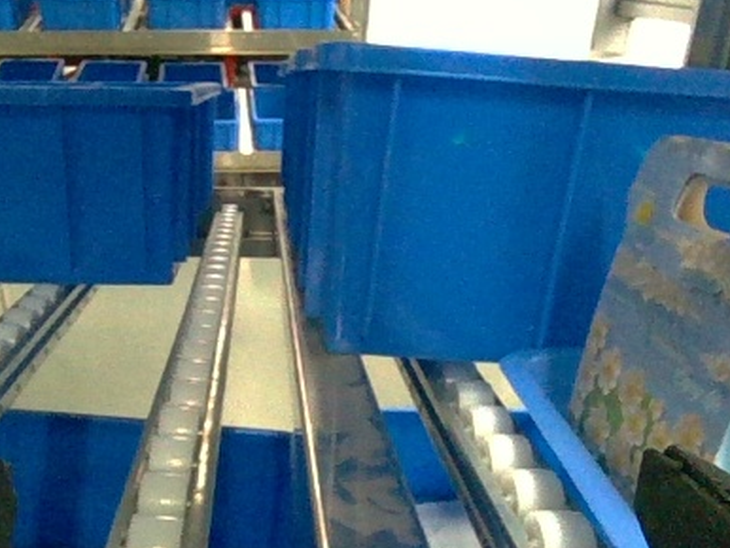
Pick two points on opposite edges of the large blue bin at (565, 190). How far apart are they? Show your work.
Actual size ≈ 15.4 cm
Edge pixels: (554, 344), (575, 63)
Apparent size = sqrt((575 - 554)^2 + (344 - 63)^2) = 282 px
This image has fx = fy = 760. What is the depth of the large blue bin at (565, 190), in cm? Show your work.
Distance = focal length * actual size / apparent size = 760 * 15.4 / 282 = 41.5 cm
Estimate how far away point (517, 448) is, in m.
0.379
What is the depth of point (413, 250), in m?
0.415
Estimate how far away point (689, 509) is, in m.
0.092
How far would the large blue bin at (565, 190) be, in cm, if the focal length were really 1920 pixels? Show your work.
Distance = focal length * actual size / apparent size = 1920 * 15.4 / 282 = 104.9 cm
